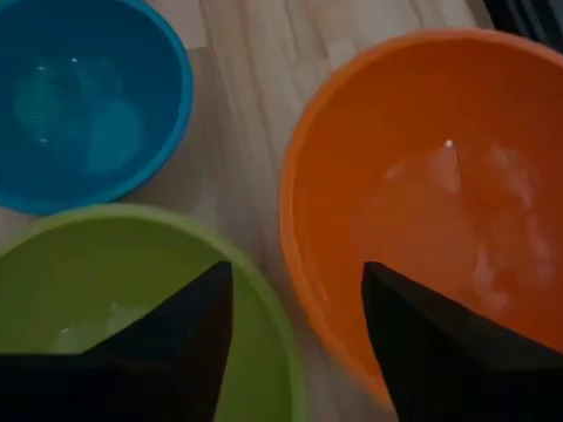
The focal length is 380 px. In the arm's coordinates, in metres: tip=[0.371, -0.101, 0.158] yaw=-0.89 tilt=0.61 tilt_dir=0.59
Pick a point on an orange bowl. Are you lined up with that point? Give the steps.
Orange bowl: at (443, 211)
Where the gripper would land if lowered vertically: (267, 292)
Offset right in the image ≈ 0.137 m
Offset up in the image ≈ 0.061 m
Image right, in the arm's axes = (cos(yaw), sin(yaw)) = (cos(-0.89), sin(-0.89)) = (0.629, -0.777)
Image up, in the arm's axes = (-sin(yaw), cos(yaw)) = (0.777, 0.629)
Move = offset right · image right + offset up · image up = 0.137 · (0.629, -0.777) + 0.061 · (0.777, 0.629) = (0.134, -0.068) m
New position = tip + move = (0.371, -0.101) + (0.134, -0.068) = (0.505, -0.169) m
Distance to move = √(0.134² + (-0.068)²) = 0.150 m
Lined up (within 0.02 m)? 0.150 ≥ 0.02, so no
